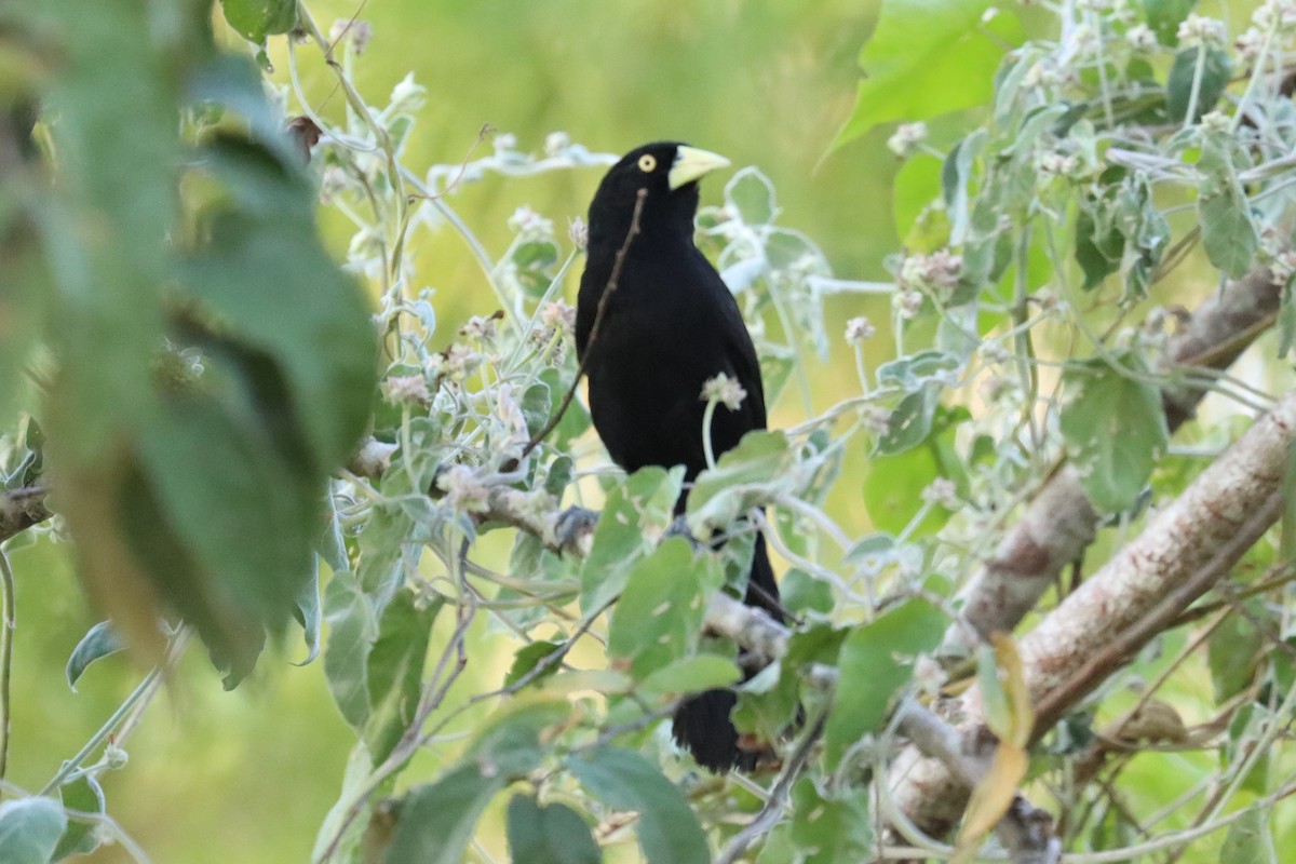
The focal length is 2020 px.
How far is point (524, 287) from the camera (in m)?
0.674
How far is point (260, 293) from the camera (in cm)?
31.7
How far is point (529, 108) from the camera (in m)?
0.866
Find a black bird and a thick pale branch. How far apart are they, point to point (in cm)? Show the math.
Black bird: at (669, 364), depth ~ 73.8 cm
Thick pale branch: at (1064, 494), depth ~ 66.9 cm
Offset in the image plane ~ 13.8 cm
Depth offset = 73.8 - 66.9 = 6.9 cm
Total distance = sqrt(offset in the image plane**2 + depth offset**2) = sqrt(13.8**2 + 6.9**2) = 15.4 cm
